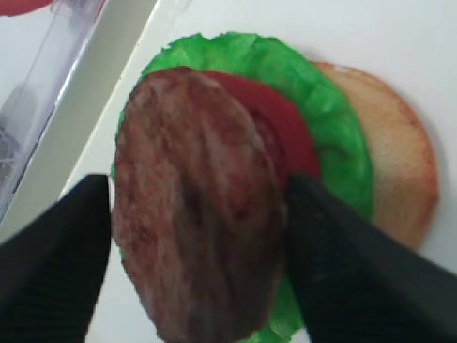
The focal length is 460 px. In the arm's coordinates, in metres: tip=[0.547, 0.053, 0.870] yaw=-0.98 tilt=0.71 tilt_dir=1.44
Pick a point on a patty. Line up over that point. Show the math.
Patty: at (195, 217)
Where the gripper would land: (196, 203)
Gap right in the picture ≈ 0.007 m
Gap up in the picture ≈ -0.002 m
Picture right, in the arm's axes = (cos(yaw), sin(yaw)) = (cos(-0.98), sin(-0.98)) = (0.557, -0.830)
Picture up, in the arm's axes = (-sin(yaw), cos(yaw)) = (0.830, 0.557)
Move = gap right · picture right + gap up · picture up = 0.007 · (0.557, -0.830) + (-0.002) · (0.830, 0.557) = (0.002, -0.007) m
Goal = tip + move = (0.547, 0.053) + (0.002, -0.007) = (0.549, 0.046) m
Length of the move = √(0.002² + (-0.007)²) = 0.007 m
Lined up before moving (within 0.02 m)? 0.007 < 0.02, so yes
